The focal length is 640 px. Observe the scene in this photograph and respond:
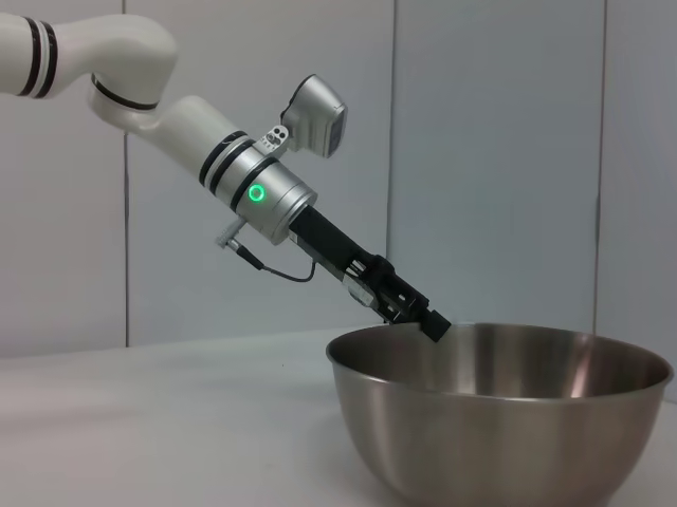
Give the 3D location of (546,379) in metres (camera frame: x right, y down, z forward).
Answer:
(0.153, 0.095, 0.492)

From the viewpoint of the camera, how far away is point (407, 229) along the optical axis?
98.0 cm

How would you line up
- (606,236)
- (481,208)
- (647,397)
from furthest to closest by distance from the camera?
(481,208) → (606,236) → (647,397)

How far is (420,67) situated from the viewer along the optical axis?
937 mm

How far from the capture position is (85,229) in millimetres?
806

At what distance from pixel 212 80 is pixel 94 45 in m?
0.373

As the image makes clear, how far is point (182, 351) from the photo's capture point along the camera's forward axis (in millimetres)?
826

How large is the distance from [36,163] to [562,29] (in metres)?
0.628

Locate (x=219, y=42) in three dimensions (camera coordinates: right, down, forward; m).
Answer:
(-0.168, -0.282, 0.856)

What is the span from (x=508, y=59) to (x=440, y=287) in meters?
0.321

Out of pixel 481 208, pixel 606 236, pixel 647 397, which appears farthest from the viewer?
pixel 481 208

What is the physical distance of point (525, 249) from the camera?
77.9cm

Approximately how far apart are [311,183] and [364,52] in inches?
8.33

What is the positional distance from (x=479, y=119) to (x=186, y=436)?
21.35 inches

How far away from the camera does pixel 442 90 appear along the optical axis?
0.895 m

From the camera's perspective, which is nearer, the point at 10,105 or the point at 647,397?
the point at 647,397

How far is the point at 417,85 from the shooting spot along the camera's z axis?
94.4cm

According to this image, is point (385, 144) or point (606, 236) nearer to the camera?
point (606, 236)

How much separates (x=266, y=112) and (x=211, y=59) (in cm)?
9.9

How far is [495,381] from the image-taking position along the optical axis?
50.6 centimetres

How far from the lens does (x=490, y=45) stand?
2.673 ft

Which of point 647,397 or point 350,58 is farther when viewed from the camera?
point 350,58

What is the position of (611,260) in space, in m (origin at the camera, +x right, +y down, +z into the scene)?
(0.278, 0.006, 0.675)
